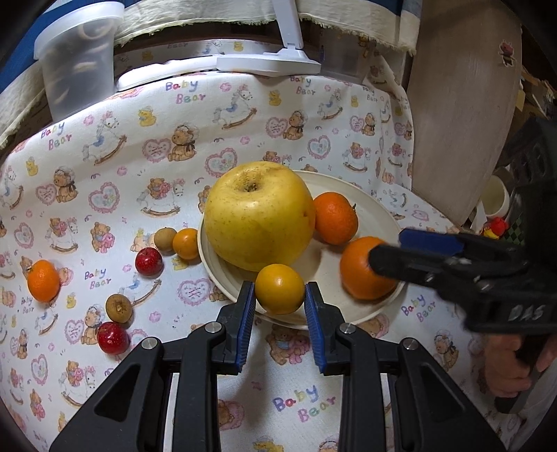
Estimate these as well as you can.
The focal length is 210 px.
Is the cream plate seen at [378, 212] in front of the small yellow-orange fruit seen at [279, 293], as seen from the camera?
no

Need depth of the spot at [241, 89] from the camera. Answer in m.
0.174 m

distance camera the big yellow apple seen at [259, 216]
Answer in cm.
12.6 cm

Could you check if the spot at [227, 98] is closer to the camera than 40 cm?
yes

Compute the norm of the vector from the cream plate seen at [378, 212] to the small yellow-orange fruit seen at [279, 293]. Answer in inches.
6.6 in

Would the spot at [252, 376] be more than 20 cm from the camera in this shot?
no

